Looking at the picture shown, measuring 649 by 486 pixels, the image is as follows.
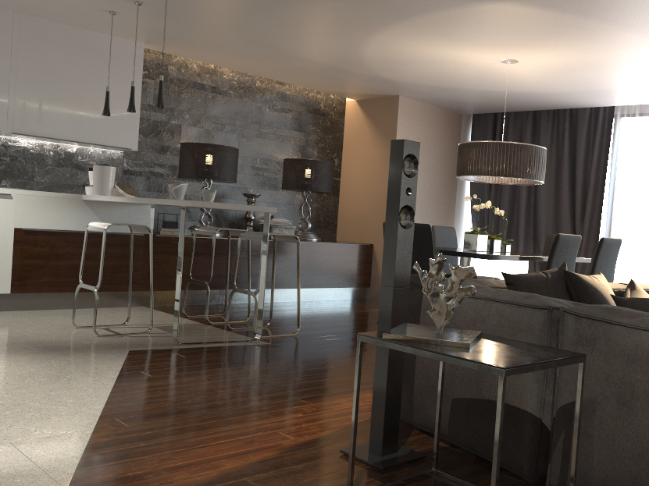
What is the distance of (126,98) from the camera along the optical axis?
22.2ft

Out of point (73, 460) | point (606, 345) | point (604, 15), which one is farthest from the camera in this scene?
point (604, 15)

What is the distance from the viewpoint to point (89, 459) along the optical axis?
8.56 feet

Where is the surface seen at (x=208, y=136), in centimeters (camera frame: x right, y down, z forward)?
(-125, -117, 773)

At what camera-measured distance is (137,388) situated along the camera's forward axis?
365 centimetres

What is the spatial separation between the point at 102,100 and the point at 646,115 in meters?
5.95

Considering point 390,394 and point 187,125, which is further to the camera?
point 187,125

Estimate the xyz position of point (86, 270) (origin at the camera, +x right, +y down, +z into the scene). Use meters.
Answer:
(-2.06, 0.24, 6.27)

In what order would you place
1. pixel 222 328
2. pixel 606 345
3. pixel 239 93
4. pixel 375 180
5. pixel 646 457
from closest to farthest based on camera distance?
pixel 646 457, pixel 606 345, pixel 222 328, pixel 239 93, pixel 375 180

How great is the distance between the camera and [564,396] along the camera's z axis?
2329 millimetres

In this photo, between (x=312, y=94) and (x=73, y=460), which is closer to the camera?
(x=73, y=460)

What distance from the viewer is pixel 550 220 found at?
333 inches

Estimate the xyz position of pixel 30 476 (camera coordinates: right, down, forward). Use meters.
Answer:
(-0.98, 0.78, 2.43)

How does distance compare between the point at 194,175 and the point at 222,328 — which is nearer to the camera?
the point at 222,328

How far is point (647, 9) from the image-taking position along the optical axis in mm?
4384

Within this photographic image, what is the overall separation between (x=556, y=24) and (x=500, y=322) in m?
3.14

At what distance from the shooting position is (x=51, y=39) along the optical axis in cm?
631

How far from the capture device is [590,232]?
8102 millimetres

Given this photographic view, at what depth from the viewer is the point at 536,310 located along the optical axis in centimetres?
250

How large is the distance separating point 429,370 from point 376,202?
559 cm

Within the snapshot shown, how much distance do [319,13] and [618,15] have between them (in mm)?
2194

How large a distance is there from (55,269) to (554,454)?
16.0 ft

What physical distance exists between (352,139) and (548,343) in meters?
6.60
